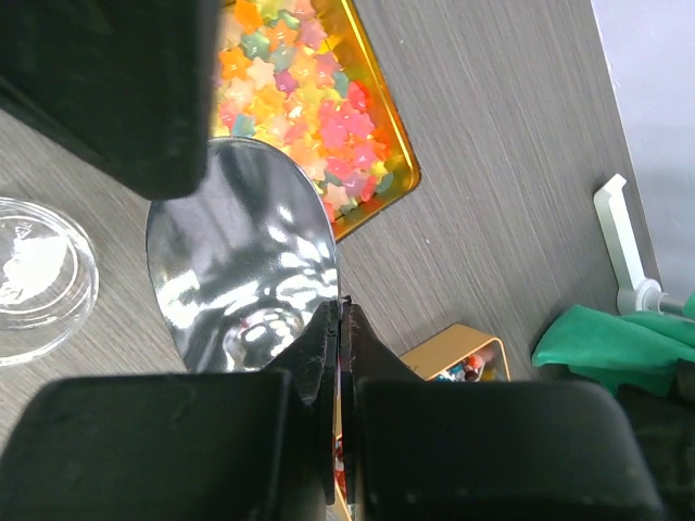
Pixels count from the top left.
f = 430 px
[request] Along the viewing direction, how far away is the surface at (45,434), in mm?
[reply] around 34 millimetres
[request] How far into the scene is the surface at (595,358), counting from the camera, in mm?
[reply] around 425 millimetres
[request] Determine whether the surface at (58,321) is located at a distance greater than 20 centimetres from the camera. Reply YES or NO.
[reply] YES
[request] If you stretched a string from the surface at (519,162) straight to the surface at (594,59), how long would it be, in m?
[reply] around 0.17 metres
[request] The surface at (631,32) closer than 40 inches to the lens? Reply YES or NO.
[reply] YES
